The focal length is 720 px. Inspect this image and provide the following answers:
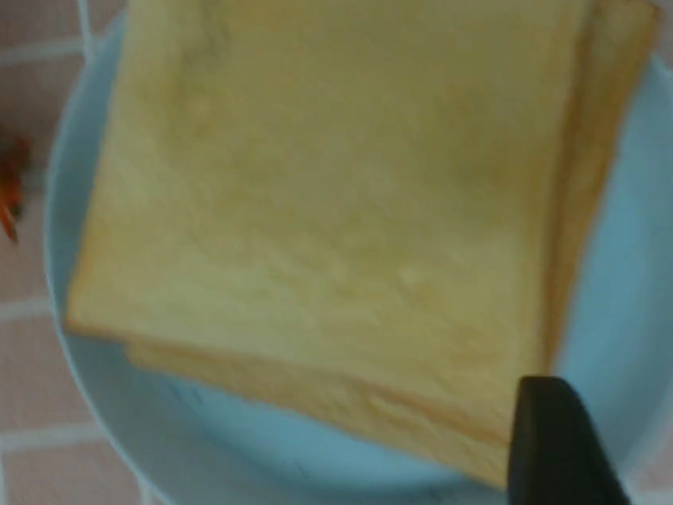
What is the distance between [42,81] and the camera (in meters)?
0.249

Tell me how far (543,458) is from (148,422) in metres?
0.155

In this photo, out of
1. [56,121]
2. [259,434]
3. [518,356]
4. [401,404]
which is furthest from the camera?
[56,121]

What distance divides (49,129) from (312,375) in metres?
0.136

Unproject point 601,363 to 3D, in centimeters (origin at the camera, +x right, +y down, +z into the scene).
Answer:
(7.7, 3.2, 20.5)

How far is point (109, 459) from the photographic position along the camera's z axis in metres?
0.235

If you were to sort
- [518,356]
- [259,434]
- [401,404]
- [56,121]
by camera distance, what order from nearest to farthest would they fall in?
[518,356], [401,404], [259,434], [56,121]

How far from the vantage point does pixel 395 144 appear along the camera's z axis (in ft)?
0.567

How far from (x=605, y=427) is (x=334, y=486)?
8.1cm

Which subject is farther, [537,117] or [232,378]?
[232,378]

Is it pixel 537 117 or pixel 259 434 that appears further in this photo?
pixel 259 434

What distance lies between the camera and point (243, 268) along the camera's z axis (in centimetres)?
17.7

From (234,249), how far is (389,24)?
6.7cm

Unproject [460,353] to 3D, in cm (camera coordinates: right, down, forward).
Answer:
(2.9, 2.4, 16.6)

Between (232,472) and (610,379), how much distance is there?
4.52 inches

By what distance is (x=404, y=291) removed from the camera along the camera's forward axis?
17.0cm

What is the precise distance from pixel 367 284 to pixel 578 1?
3.26 inches

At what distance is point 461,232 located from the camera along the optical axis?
0.553ft

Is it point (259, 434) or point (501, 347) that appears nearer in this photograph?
point (501, 347)

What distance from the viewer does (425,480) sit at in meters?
0.213

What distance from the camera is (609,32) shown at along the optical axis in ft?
0.588

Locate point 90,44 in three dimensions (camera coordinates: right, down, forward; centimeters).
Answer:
(-8.3, -7.0, 24.7)

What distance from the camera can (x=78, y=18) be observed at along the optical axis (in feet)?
0.817
